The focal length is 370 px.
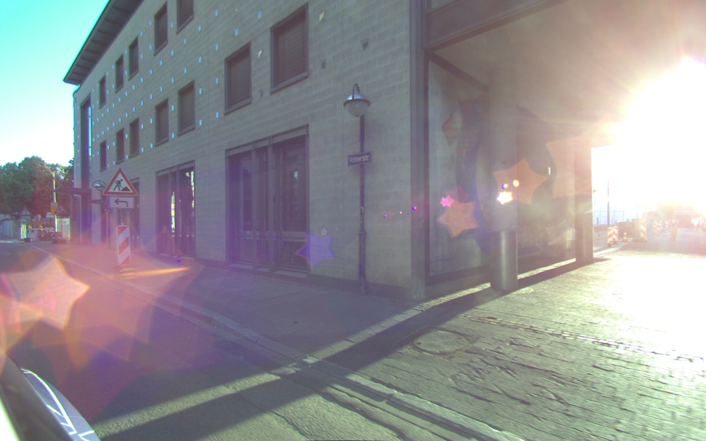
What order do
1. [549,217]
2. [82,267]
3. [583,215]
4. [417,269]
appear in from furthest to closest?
[82,267] → [583,215] → [549,217] → [417,269]

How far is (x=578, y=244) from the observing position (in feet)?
44.1

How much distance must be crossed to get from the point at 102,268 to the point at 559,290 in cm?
1337

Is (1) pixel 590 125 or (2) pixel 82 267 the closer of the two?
(1) pixel 590 125

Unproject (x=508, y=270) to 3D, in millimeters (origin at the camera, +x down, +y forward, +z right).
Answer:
(945, 6997, 3073)

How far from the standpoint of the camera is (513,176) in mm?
6968

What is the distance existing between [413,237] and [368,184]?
1.33 m

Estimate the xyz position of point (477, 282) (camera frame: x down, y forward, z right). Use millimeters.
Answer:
(1262, 7515, 2658)

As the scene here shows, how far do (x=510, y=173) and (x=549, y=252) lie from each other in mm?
5243

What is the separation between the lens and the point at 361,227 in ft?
22.7

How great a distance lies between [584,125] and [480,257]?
23.0ft

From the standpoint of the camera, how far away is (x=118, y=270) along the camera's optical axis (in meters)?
11.6

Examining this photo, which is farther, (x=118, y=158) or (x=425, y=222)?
(x=118, y=158)

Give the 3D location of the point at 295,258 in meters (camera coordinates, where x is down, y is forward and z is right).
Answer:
(0.91, 8.72, -1.24)

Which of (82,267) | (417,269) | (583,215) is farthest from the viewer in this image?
(82,267)

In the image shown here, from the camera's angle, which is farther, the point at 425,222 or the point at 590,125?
the point at 590,125

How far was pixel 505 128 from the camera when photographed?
705 centimetres

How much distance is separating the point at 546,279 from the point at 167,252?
13.2m

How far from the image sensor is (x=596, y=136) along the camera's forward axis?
1282 centimetres

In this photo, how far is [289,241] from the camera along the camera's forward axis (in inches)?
366

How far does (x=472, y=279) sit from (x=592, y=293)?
211 cm

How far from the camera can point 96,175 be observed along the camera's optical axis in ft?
73.1

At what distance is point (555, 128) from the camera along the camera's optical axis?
11707 millimetres
